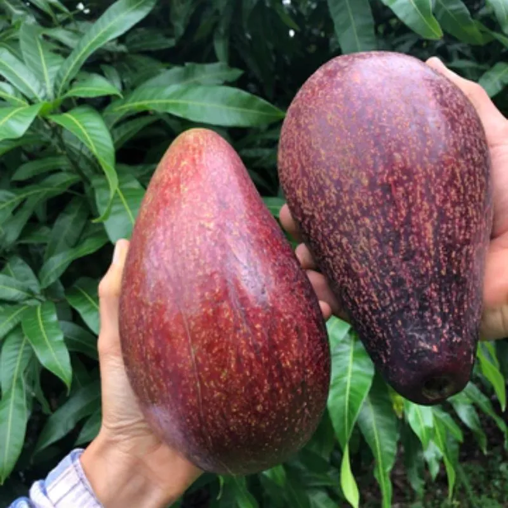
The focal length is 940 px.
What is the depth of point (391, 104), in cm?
53.3
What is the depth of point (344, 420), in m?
0.662
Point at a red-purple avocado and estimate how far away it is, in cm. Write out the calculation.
Location: (394, 211)
Edges: (356, 54), (440, 402)
Span in pixels = √((440 - 356)² + (402 - 54)²) = 358 px
Actual span ≈ 20.1 cm
Distance from the camera = focal length × actual span / span in pixels = 940 × 20.1 / 358 = 52.8 cm
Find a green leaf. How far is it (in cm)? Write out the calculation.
Location: (203, 105)
Edges: (112, 108), (283, 113)
Span in pixels = √((283 - 112)² + (113 - 108)²) = 171 px
Actual span ≈ 12.5 cm
Distance from the camera = focal length × actual span / span in pixels = 940 × 12.5 / 171 = 68.7 cm
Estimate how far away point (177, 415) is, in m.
0.514
